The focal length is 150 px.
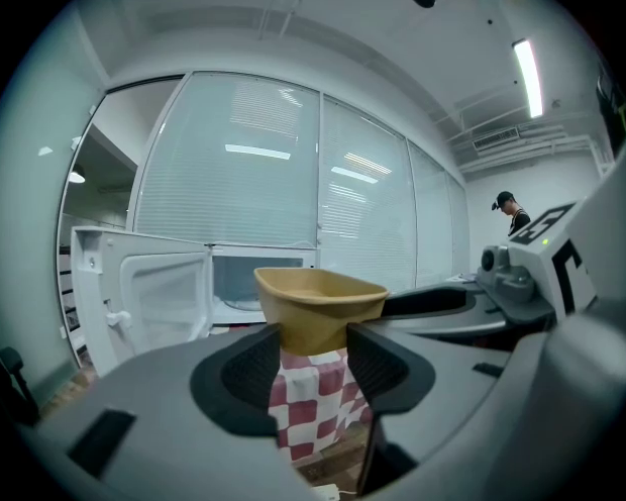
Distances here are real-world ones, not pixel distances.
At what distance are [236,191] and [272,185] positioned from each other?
0.673 ft

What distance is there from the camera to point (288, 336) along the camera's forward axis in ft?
0.322

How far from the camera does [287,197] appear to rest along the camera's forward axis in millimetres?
882

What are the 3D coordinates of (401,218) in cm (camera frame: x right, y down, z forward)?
(81.5, -29.8, 128.3)

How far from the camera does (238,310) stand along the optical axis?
0.449 metres

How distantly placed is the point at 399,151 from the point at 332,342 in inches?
75.31

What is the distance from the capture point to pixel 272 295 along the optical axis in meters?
0.100

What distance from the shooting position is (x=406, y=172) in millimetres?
1361

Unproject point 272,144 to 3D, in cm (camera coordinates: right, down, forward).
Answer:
(-25.9, -67.1, 84.3)

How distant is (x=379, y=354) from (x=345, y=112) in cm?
167.8

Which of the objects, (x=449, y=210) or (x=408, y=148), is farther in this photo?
(x=449, y=210)

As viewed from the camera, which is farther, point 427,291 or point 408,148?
point 408,148

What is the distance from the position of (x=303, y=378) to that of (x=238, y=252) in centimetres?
36.9

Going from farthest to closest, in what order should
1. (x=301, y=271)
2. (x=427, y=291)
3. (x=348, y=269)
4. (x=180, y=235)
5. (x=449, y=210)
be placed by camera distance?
1. (x=449, y=210)
2. (x=348, y=269)
3. (x=180, y=235)
4. (x=301, y=271)
5. (x=427, y=291)

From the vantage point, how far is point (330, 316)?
0.095 metres

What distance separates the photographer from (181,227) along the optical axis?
0.657m

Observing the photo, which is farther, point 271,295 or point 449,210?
point 449,210

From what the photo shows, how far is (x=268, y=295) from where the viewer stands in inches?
4.06

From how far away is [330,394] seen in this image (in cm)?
26.4

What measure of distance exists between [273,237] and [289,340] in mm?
790

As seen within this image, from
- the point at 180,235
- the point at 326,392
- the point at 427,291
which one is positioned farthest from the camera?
the point at 180,235

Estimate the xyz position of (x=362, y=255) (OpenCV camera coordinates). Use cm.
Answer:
(36.9, 3.3, 109.4)

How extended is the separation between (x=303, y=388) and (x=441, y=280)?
221.1 centimetres
